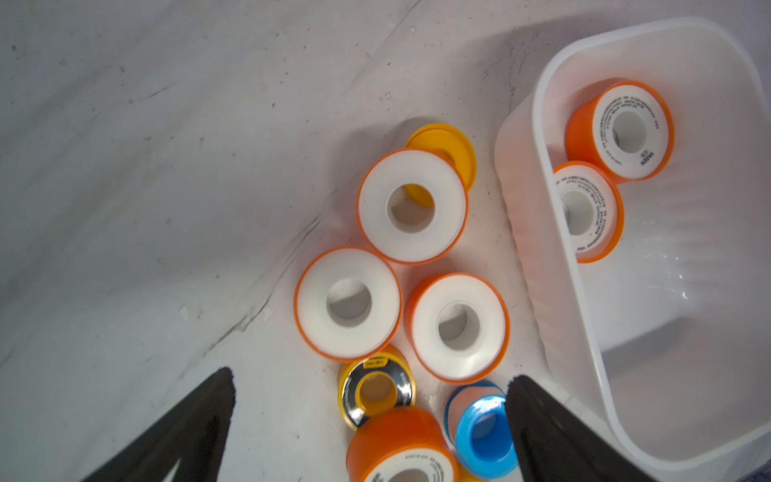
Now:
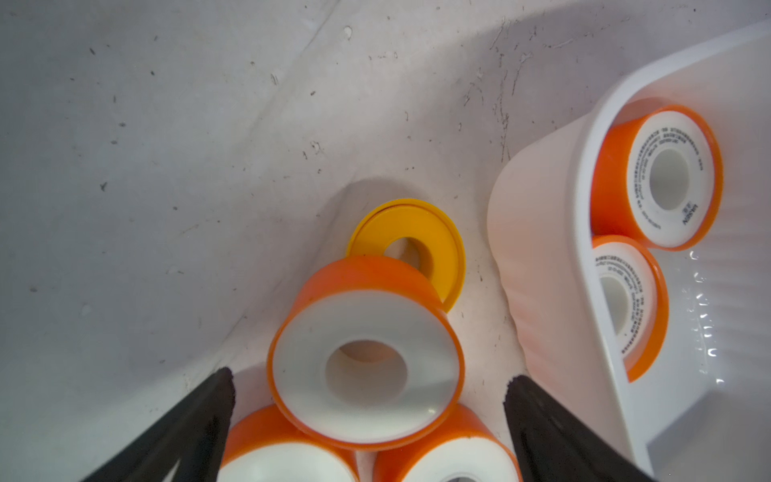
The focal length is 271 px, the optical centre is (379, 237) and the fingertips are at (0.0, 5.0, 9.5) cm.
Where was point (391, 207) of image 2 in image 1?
[430, 129]
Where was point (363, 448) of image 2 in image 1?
[404, 264]
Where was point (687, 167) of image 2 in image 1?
[644, 125]
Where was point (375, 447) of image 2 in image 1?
[411, 263]
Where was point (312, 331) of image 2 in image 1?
[383, 176]
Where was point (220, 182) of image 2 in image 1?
[332, 110]
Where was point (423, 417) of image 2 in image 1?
[441, 245]
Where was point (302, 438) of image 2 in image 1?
[370, 250]
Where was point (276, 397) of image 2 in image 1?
[358, 219]
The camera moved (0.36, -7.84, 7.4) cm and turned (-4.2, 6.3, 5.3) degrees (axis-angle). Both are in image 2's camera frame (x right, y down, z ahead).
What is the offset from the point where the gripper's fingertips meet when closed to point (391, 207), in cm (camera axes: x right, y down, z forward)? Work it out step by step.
In image 1: (430, 129)
Lens distortion: small
Corrected for the turn = (430, 129) rotated by (4.2, -6.3, -5.3) degrees = (390, 104)
Disparity in y = 104 − 207 = -103 px
Pixels from centre = 104 − 237 = -133 px
Depth = (focal length × move down − pixels from centre × move ahead) ÷ disparity = (271 × (-7.84) − (-133) × 7.4) ÷ (-103) = (-2124.64 − (-984.2)) ÷ (-103) = -1140.44 ÷ (-103) = 11.1 cm
Right of the camera = (x − centre x) × depth ÷ focal length = (391 − 379) × 11.1 ÷ 271 = 0.5 cm
Down from the camera = (y − centre y) × depth ÷ focal length = (207 − 237) × 11.1 ÷ 271 = -1.2 cm
Offset = (right, down, depth) − fingertips = (0.5, -1.2, 11.1) − (0.0, 5.0, 9.5) = (0.5, -6.2, 1.6) cm
Between the fingers? no
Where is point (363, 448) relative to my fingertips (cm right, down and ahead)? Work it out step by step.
In image 1: (404, 264)
Lens distortion: small
Corrected for the turn = (404, 264) rotated by (4.2, -6.3, -5.3) degrees = (376, 243)
Disparity in y = 243 − 448 = -205 px
Pixels from centre = 243 − 237 = 6 px
Depth = (focal length × move down − pixels from centre × move ahead) ÷ disparity = (271 × (-7.84) − 6 × 7.4) ÷ (-205) = (-2124.64 − 44.4) ÷ (-205) = -2169.04 ÷ (-205) = 10.6 cm
Right of the camera ≈ -0.6 cm
Down from the camera ≈ 7.8 cm
Offset = (right, down, depth) − fingertips = (-0.6, 7.8, 10.6) − (0.0, 5.0, 9.5) = (-0.6, 2.8, 1.1) cm
Between the fingers? no
